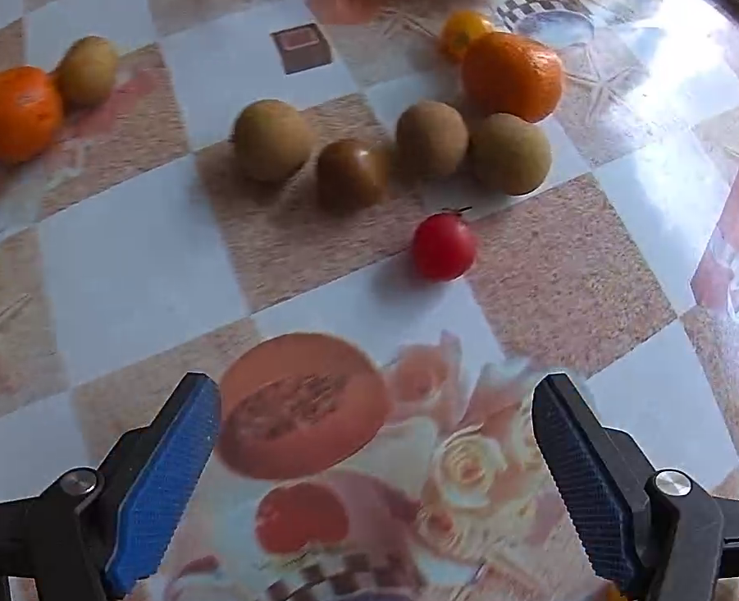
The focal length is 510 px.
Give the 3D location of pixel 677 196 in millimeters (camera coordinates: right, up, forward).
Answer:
(124, 39, 173)

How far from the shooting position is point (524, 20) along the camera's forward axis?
19.5 centimetres

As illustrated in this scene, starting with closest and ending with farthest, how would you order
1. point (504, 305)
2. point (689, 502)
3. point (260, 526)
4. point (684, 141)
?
point (689, 502) → point (260, 526) → point (504, 305) → point (684, 141)

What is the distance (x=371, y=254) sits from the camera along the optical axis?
160 millimetres

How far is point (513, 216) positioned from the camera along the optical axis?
166mm

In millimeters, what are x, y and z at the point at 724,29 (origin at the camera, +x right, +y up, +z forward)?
(209, 151, 209)

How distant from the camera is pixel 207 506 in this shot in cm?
13.5

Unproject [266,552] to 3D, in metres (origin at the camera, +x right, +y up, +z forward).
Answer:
(-0.030, -0.074, 0.133)

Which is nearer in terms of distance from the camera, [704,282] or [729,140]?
[704,282]

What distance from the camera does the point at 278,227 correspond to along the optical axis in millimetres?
160

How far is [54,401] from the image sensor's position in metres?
0.140

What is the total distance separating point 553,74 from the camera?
15.1 cm

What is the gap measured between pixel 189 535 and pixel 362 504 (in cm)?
5.2

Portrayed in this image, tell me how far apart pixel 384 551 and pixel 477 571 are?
0.029 meters

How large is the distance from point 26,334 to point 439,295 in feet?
0.460

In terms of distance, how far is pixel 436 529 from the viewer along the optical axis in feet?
0.451

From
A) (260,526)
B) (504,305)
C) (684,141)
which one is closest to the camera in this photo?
(260,526)

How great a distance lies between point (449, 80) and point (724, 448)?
0.176 m

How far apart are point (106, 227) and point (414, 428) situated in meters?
0.121

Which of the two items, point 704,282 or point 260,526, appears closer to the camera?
point 260,526

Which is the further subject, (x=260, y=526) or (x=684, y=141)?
(x=684, y=141)

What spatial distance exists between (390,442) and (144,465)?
79 mm

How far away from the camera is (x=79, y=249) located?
0.505 feet
